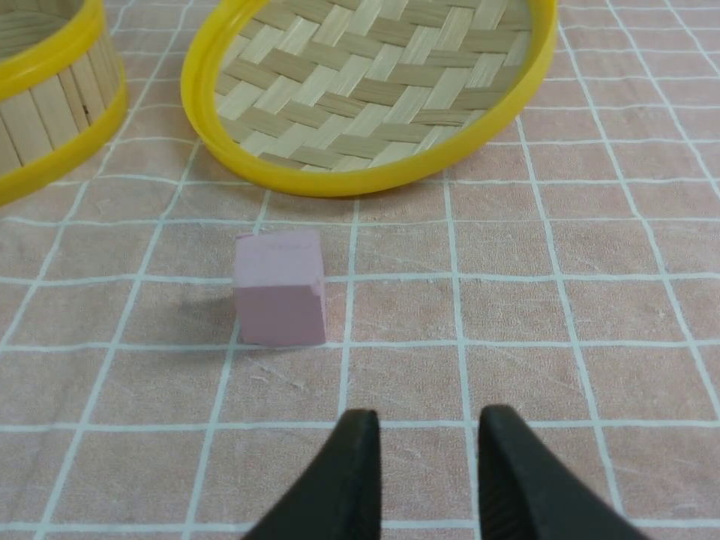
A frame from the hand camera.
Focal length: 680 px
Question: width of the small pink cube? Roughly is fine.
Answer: ~35 mm

